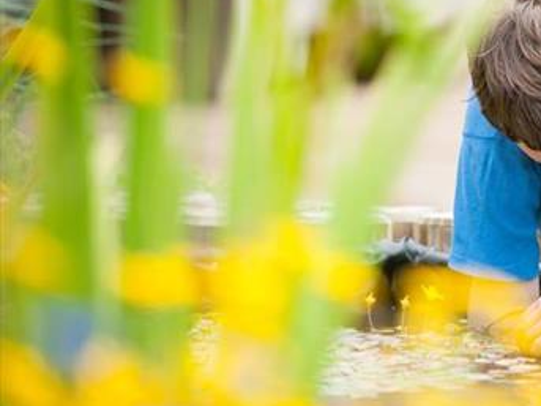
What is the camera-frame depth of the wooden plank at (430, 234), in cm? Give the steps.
Opposite edges: (410, 234), (452, 233)
Real size across the view ≈ 5.3 cm
Size in the image = √((452 − 410)² + (234 − 233)²) = 42 px
Focal length ≈ 8200 px
Distance from the camera = focal length × real size ÷ size in the image = 8200 × 5.3 ÷ 42 = 1034.8 cm
